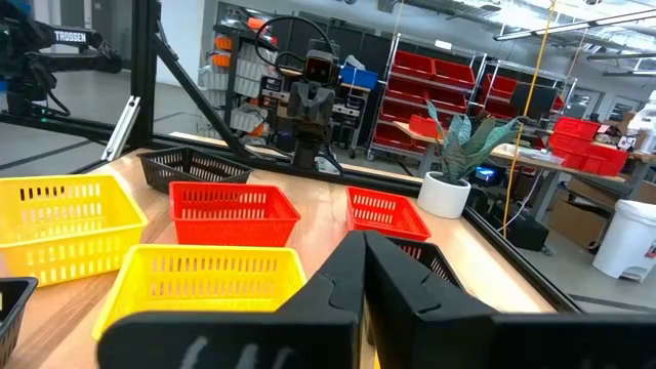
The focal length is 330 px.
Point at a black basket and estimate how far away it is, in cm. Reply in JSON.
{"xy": [167, 168], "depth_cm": 50.4}
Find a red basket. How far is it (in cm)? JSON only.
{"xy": [212, 209], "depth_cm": 46.7}
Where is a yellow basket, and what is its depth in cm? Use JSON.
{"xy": [74, 221], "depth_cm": 39.8}
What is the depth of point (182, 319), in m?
0.034
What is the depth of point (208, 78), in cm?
259.8
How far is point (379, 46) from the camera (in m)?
4.296
